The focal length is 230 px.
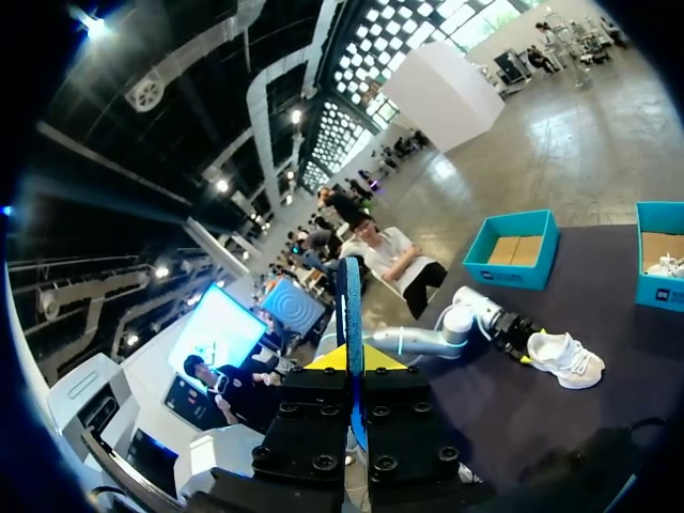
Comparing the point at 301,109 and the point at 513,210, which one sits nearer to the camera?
the point at 513,210

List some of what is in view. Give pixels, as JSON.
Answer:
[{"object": "insole", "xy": [352, 310]}, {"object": "shoe", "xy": [566, 358]}]

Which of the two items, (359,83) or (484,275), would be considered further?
(359,83)

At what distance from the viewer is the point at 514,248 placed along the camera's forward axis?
86.5 cm

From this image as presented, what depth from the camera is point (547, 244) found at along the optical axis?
24.24 inches

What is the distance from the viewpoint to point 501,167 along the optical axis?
2881 millimetres

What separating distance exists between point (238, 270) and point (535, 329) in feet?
22.200

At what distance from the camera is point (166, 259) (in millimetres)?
4733

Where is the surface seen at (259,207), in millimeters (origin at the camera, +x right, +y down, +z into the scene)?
(-3432, -1926, 7216)

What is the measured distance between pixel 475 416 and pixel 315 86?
838.1 cm

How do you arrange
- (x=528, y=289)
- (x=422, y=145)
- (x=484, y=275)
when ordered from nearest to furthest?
(x=528, y=289), (x=484, y=275), (x=422, y=145)

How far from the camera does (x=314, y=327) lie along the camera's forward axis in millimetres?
3577

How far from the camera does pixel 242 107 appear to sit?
4061mm

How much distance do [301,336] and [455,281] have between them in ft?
9.655

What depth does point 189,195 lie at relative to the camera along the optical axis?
177.71 inches

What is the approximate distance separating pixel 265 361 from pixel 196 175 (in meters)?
4.751

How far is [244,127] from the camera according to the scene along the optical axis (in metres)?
4.705

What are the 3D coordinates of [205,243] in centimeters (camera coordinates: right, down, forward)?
(-441.7, -57.3, 549.2)
